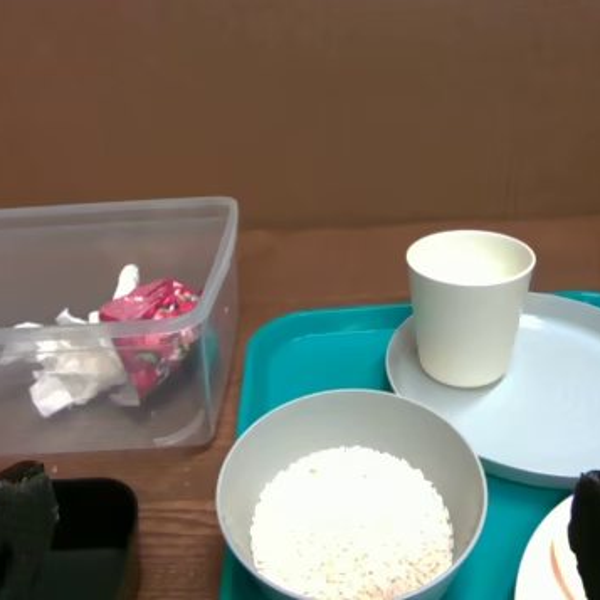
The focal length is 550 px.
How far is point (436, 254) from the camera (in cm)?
35.5
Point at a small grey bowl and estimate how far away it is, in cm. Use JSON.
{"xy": [340, 417], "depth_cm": 30.0}
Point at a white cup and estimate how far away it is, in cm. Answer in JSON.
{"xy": [471, 264], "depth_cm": 36.0}
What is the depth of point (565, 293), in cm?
43.9
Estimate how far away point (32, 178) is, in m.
0.621
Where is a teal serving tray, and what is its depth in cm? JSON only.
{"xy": [318, 350], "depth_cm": 41.0}
